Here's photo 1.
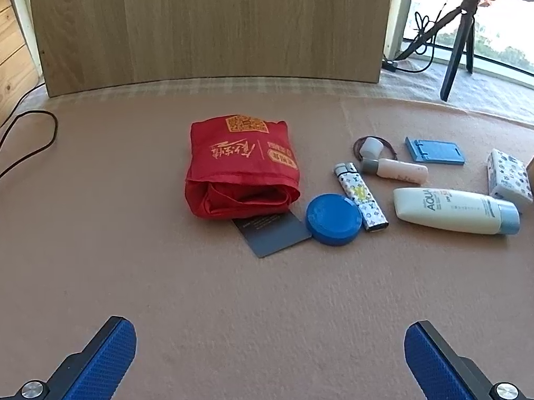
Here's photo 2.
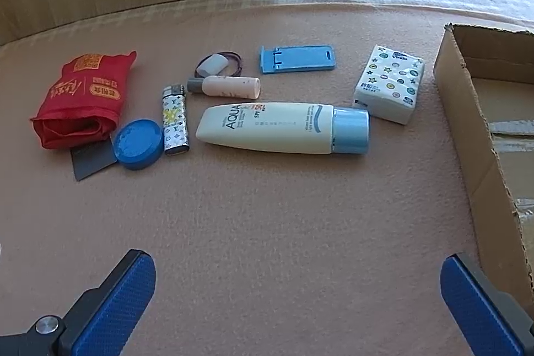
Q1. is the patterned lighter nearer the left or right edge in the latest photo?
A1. left

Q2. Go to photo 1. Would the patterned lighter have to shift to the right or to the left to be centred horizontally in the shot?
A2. left

